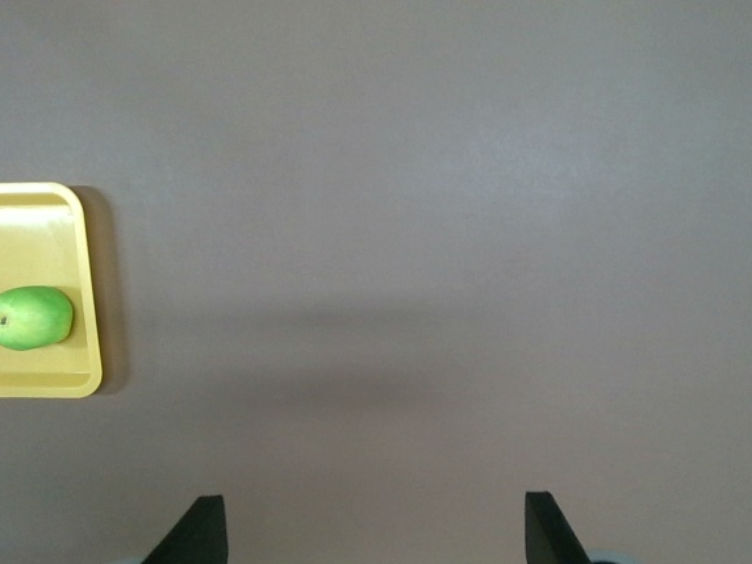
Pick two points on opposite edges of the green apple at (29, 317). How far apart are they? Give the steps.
True span ≈ 7.1 cm
Opposite edges: (26, 287), (32, 348)
Span in the image = √((32 - 26)² + (348 - 287)²) = 61 px
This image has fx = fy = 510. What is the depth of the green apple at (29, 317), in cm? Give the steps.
Depth = focal length × true span / span in the image = 510 × 7.1 / 61 = 59.4 cm
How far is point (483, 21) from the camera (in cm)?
55.0
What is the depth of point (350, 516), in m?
0.671
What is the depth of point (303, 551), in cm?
68.7
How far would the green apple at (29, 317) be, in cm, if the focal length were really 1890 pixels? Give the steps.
Depth = focal length × true span / span in the image = 1890 × 7.1 / 61 = 220.0 cm
